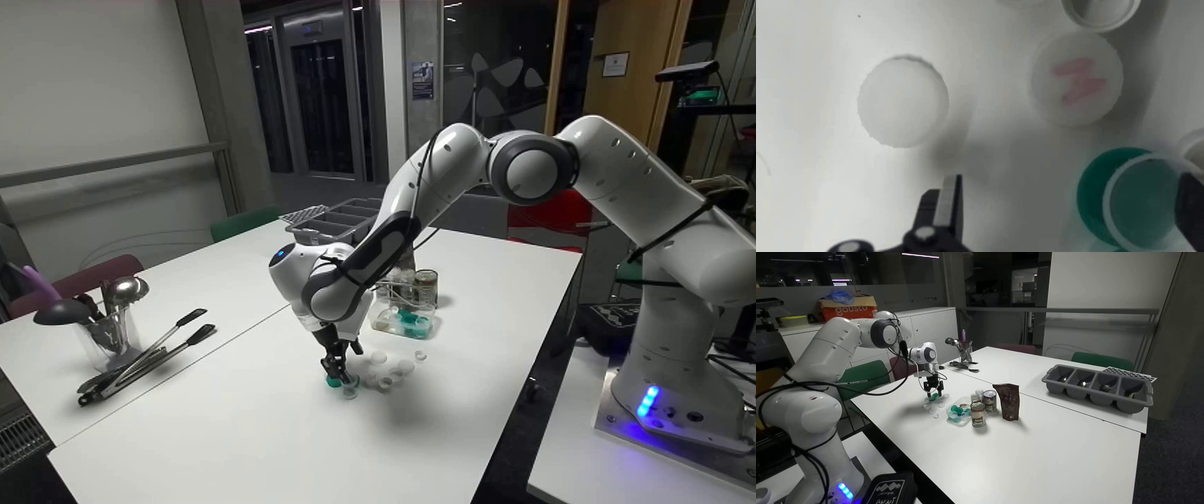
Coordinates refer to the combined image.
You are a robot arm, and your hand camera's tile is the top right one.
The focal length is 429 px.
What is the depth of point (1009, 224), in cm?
19.1
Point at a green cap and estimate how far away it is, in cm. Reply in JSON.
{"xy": [1094, 194], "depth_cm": 17.8}
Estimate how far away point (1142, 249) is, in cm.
16.9
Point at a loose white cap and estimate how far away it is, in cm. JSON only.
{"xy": [903, 101], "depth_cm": 18.8}
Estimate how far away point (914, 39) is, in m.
0.194
